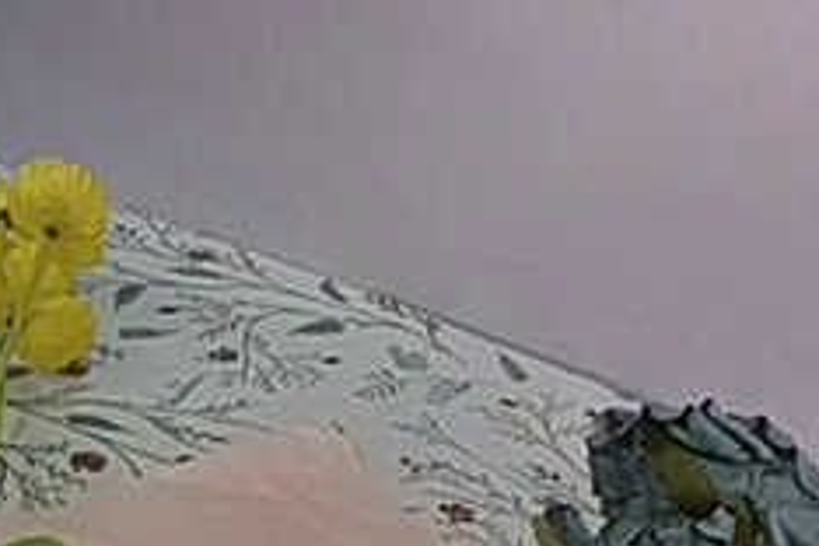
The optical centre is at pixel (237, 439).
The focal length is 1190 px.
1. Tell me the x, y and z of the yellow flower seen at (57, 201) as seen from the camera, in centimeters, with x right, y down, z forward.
(-7.2, -9.5, 46.8)
